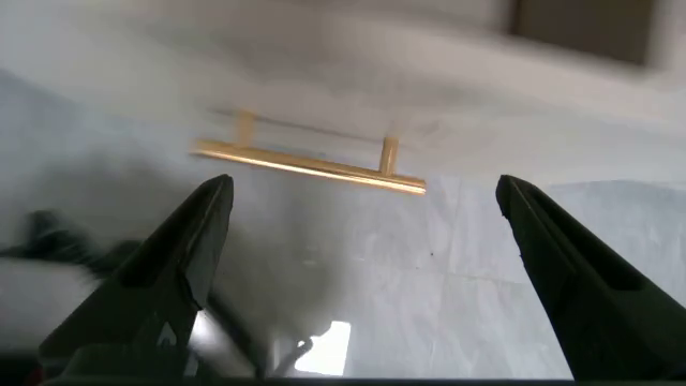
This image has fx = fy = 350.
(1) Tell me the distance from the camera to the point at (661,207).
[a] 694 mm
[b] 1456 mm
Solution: a
